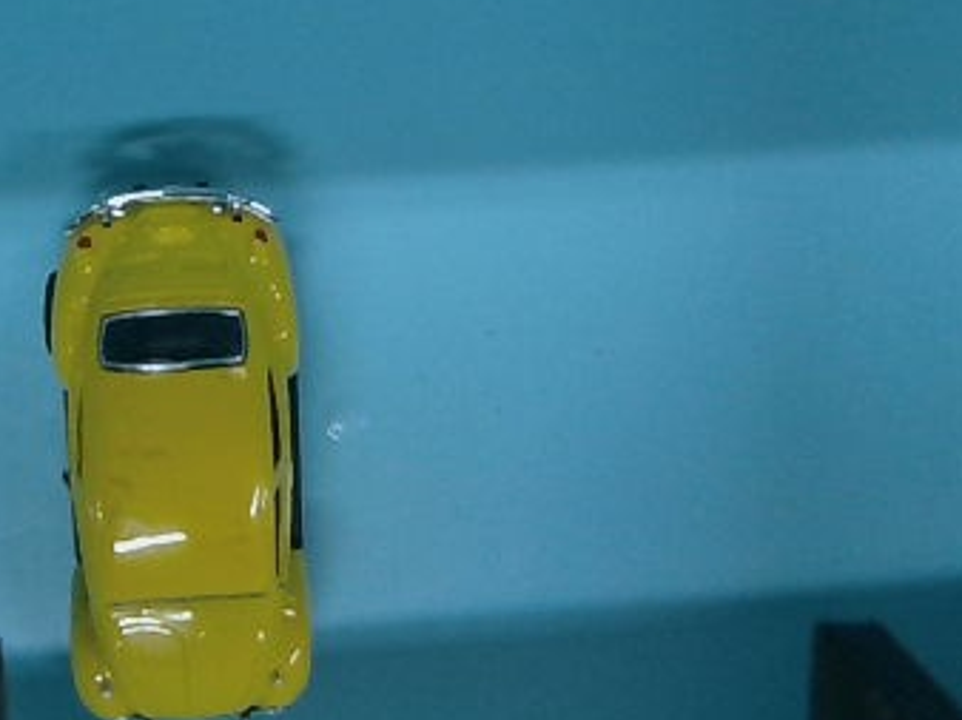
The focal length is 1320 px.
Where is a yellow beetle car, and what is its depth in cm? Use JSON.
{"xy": [172, 340], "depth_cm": 22.4}
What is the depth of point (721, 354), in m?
0.269
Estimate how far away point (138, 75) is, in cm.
24.7
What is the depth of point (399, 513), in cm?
27.2
